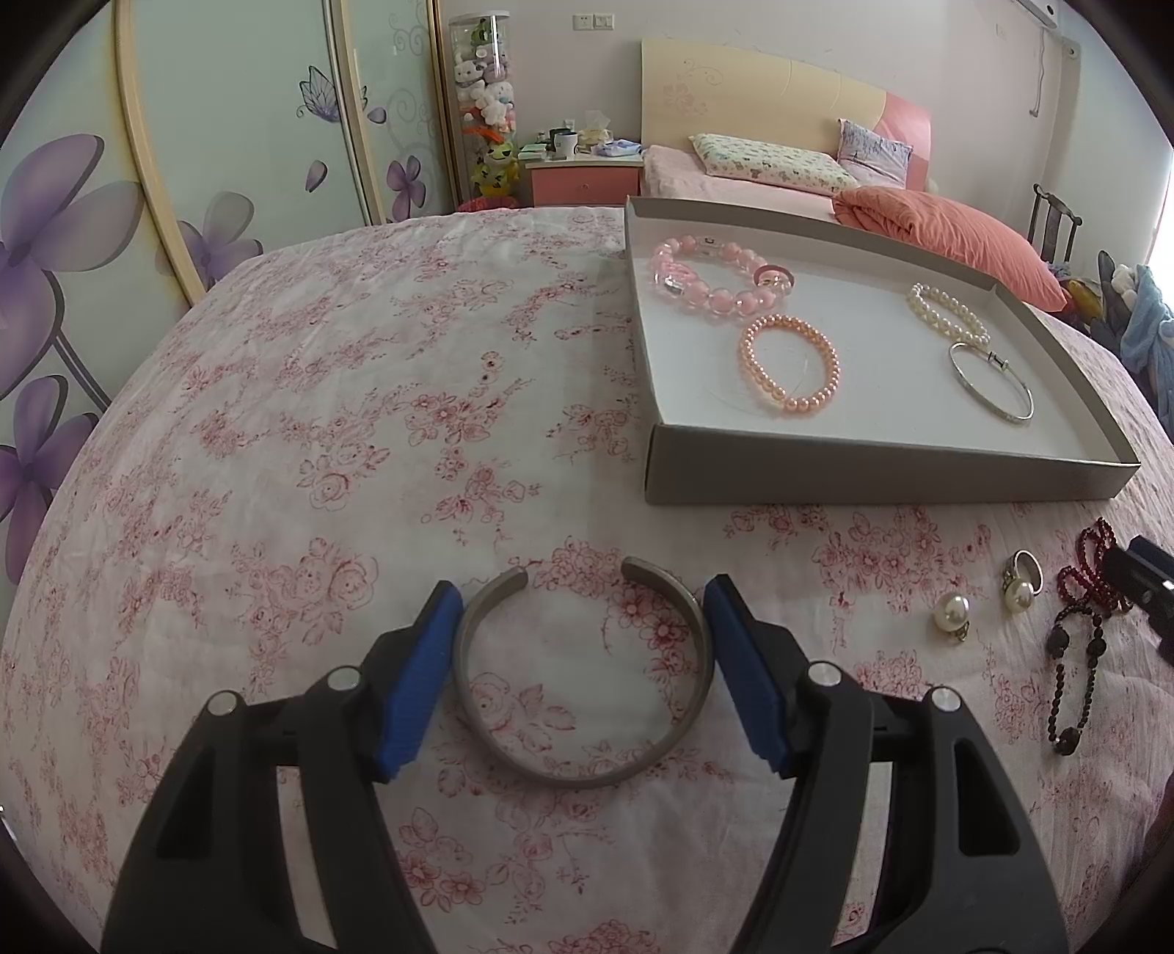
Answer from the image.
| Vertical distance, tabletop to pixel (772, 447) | 32 mm |
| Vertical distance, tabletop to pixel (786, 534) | 0 mm |
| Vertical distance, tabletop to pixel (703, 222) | 21 mm |
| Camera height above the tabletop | 119 mm |
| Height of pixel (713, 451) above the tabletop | 28 mm |
